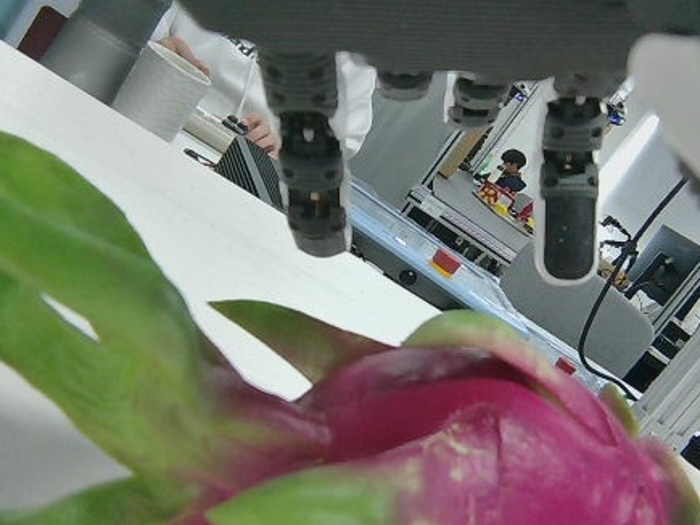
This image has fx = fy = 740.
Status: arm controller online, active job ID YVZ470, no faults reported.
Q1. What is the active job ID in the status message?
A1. The active job ID is YVZ470.

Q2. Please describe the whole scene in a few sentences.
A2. A pink dragon fruit with green leafy scales fills the lower part of the view, with dark robotic fingers hanging down from above. Behind it is a white tabletop with grey cylindrical objects and a person's hands near the far edge. The tilted background shows a cluttered room with a grey chair, a monitor and a red and yellow object.

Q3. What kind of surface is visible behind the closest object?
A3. It is a plain white tabletop.

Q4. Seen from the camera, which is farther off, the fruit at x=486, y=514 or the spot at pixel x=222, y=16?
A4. the fruit at x=486, y=514

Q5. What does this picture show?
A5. It shows a close-up of a pink and green dragon fruit beneath the dark fingers of a robotic hand, with a workspace behind.

